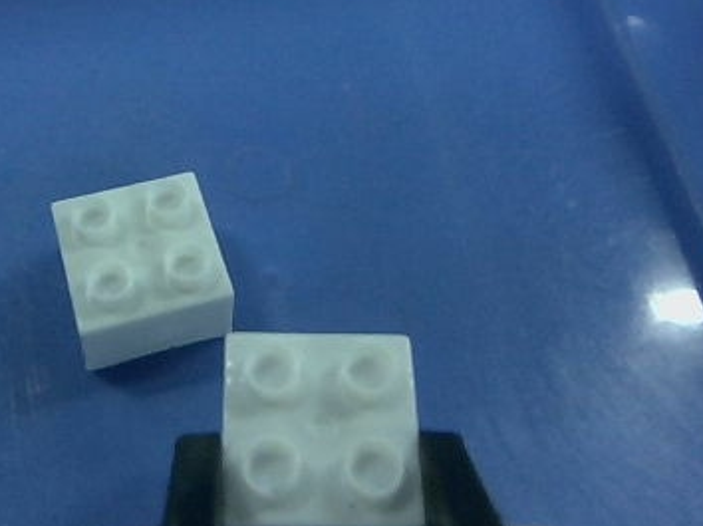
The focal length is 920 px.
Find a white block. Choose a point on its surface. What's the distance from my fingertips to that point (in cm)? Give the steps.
Where the fingertips would meet: at (318, 491), depth ≈ 16.0 cm
White block: at (151, 288), depth ≈ 18.6 cm
Ahead = object depth − fingertip depth = 18.6 − 16.0 = 2.6 cm
Right of the fingertips ≈ -3.2 cm
Down from the fingertips ≈ -3.1 cm
Distance = √(ahead² + right² + down²) = √(2.6² + (-3.2)² + (-3.1)²) = 5.2 cm
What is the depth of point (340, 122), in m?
0.24
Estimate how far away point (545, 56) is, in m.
0.26
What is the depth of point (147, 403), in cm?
19.4
